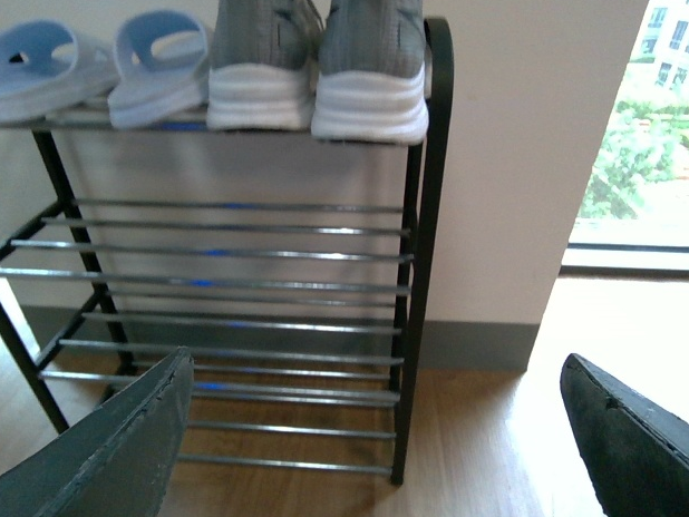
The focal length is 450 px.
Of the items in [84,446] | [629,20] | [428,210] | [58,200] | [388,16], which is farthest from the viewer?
[58,200]

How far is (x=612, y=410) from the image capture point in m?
0.08

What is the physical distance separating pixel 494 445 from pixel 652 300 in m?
0.61

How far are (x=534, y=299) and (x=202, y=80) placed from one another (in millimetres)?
584

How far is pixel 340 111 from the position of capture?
32.3 cm

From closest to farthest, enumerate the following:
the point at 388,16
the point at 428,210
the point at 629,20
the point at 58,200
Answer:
the point at 388,16 < the point at 428,210 < the point at 629,20 < the point at 58,200

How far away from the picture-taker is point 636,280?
3.550 feet

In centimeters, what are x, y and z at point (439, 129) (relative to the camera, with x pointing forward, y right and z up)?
(33.4, 7.1, 9.6)

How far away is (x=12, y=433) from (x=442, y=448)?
2.195ft

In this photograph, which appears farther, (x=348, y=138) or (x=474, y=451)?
(x=474, y=451)

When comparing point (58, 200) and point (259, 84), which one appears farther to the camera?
point (58, 200)

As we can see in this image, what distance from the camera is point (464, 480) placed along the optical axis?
24.91 inches

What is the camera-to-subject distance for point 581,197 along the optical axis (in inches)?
22.63

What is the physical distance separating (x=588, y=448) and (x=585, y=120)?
527 mm

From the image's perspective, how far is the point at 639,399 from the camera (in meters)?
0.08

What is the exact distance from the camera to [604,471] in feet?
0.28

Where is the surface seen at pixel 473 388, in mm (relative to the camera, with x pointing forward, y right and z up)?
(774, 225, -228)

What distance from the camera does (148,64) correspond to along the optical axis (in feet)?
1.19

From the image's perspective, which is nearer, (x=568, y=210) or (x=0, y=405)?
(x=568, y=210)

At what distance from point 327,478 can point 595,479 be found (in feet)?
2.03

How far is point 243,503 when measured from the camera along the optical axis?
0.60 m

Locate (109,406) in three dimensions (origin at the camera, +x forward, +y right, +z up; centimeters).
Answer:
(7.7, -4.1, -2.6)

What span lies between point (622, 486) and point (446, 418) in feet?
2.26
